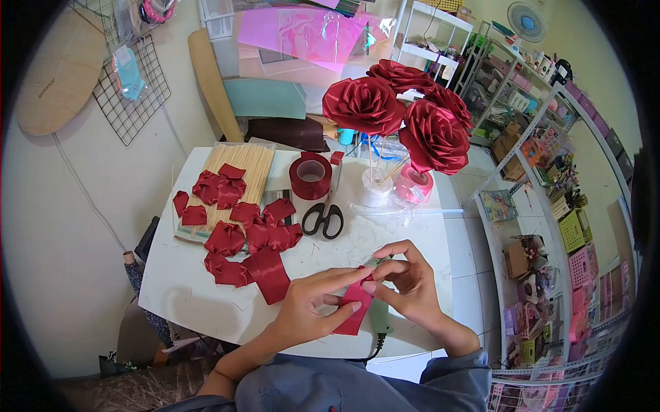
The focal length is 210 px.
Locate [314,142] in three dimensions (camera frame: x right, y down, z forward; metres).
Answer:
(-0.069, -0.396, 1.387)

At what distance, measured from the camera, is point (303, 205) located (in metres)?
0.393

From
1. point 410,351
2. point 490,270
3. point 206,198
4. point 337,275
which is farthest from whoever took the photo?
point 490,270

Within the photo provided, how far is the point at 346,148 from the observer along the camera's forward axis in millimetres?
1418

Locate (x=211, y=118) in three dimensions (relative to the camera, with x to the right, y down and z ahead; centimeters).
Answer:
(-70.4, -51.8, 110.7)

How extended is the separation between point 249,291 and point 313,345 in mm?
135

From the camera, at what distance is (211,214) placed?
351 mm

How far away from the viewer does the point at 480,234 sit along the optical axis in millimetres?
1042

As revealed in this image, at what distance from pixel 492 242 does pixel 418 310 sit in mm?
1147

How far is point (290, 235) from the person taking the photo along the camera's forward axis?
356 mm

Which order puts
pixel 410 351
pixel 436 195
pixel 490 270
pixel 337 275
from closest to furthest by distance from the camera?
pixel 337 275
pixel 410 351
pixel 436 195
pixel 490 270

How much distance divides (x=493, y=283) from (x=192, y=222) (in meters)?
1.431

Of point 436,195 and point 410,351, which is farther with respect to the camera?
point 436,195

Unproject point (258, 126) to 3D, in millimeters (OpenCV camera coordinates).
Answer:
(-465, -521, 1356)

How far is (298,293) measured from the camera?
0.187 meters

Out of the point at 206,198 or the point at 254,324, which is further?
the point at 206,198

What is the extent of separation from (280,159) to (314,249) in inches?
8.37

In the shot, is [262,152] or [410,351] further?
[262,152]

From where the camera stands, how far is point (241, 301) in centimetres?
29.6

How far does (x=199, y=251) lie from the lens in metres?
0.326

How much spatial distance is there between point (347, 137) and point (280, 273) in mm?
1264

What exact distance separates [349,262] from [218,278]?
223 millimetres

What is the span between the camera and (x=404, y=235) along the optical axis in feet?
1.236
